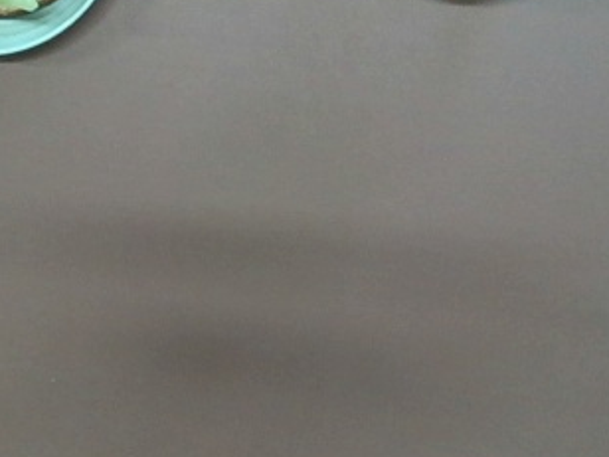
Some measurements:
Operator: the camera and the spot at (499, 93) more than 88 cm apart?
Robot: no
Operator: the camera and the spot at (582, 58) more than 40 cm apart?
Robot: yes
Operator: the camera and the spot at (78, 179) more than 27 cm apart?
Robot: yes
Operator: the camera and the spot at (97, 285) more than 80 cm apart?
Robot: no
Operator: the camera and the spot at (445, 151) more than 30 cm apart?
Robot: yes
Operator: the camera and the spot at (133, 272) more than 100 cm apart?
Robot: no
